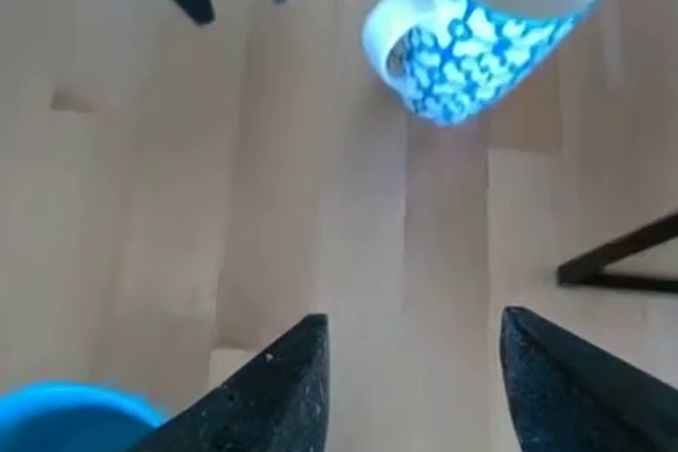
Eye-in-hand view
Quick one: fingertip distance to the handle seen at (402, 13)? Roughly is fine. 17 cm
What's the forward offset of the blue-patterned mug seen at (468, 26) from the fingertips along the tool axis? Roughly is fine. 14 cm
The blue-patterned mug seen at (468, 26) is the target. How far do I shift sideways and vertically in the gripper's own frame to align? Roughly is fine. 3 cm to the right; 6 cm up
